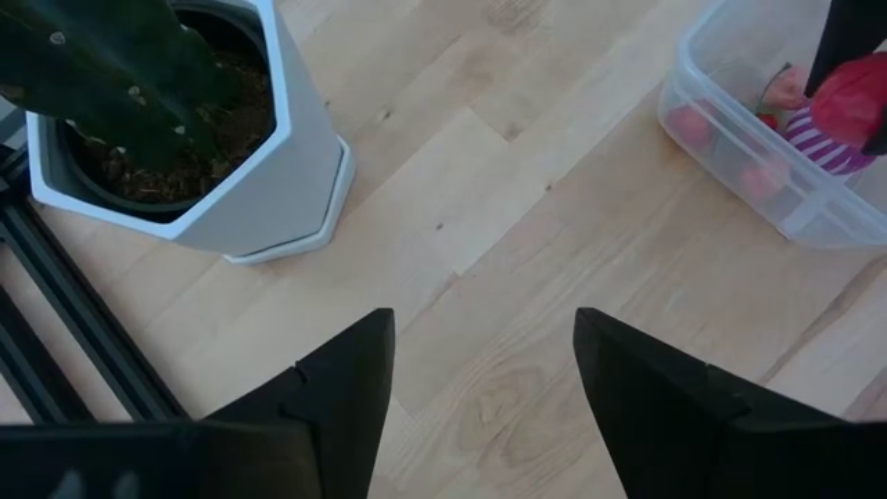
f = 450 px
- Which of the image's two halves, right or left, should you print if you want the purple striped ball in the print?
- Right
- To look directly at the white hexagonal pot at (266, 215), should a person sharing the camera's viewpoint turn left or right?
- Left
